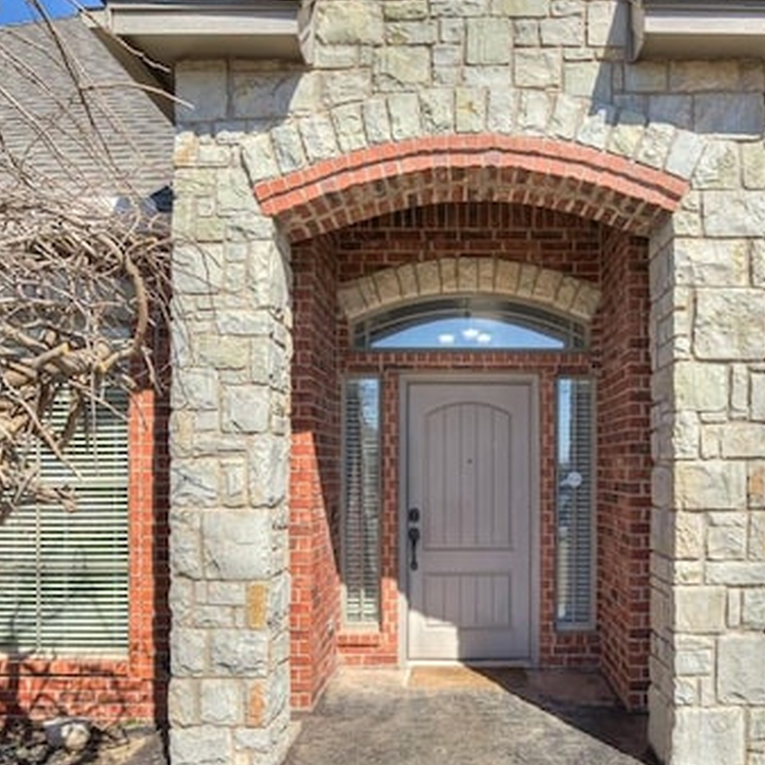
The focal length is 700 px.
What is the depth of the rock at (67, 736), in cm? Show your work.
Opposite edges: (43, 733), (92, 733)
True size ≈ 31.0 cm
Size in pixels = 92 − 43 = 49 px
Depth = focal length × true size / size in pixels = 700 × 31.0 / 49 = 442.9 cm
